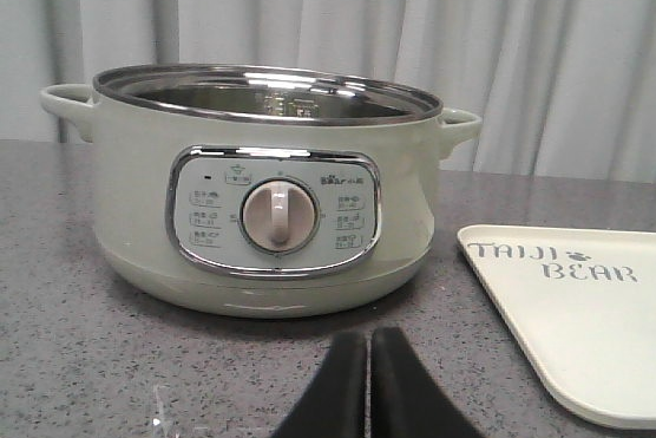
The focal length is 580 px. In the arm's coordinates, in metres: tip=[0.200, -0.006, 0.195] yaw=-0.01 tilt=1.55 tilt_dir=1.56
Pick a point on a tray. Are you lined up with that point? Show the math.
Tray: pixel (632, 324)
Where the gripper would land if lowered straight down: below the picture
Error right in the picture ≈ 0.201 m
Error up in the picture ≈ 0.241 m
Picture right, in the arm's axes = (cos(yaw), sin(yaw)) = (cos(-0.01), sin(-0.01)) = (1.000, -0.010)
Picture up, in the arm's axes = (-sin(yaw), cos(yaw)) = (0.010, 1.000)
Move = error right · picture right + error up · picture up = 0.201 · (1.000, -0.010) + 0.241 · (0.010, 1.000) = (0.203, 0.239) m
Goal = tip + move = (0.200, -0.006) + (0.203, 0.239) = (0.403, 0.233) m
Length of the move = √(0.203² + 0.239²) = 0.314 m
Lined up (within 0.02 m)? 0.314 ≥ 0.02, so no
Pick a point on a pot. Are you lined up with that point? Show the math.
Pot: pixel (263, 193)
Where the gripper would land if lowered straight down: below the picture
Error right in the picture ≈ -0.048 m
Error up in the picture ≈ 0.191 m
Picture right, in the arm's axes = (cos(yaw), sin(yaw)) = (cos(-0.01), sin(-0.01)) = (1.000, -0.010)
Picture up, in the arm's axes = (-sin(yaw), cos(yaw)) = (0.010, 1.000)
Move = error right · picture right + error up · picture up = -0.048 · (1.000, -0.010) + 0.191 · (0.010, 1.000) = (-0.046, 0.191) m
Goal = tip + move = (0.200, -0.006) + (-0.046, 0.191) = (0.154, 0.185) m
Length of the move = √((-0.046)² + 0.191²) = 0.196 m
Lined up (within 0.02 m)? 0.196 ≥ 0.02, so no
